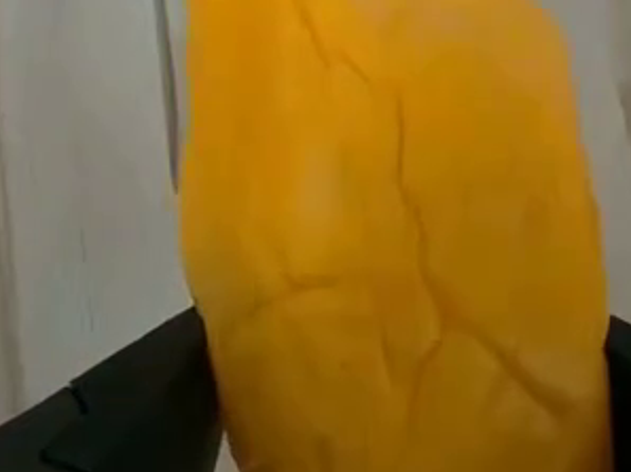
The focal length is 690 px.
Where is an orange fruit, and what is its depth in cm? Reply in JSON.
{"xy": [299, 411], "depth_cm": 7.5}
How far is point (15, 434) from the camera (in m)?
0.065
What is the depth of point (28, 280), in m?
0.130
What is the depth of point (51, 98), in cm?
13.8
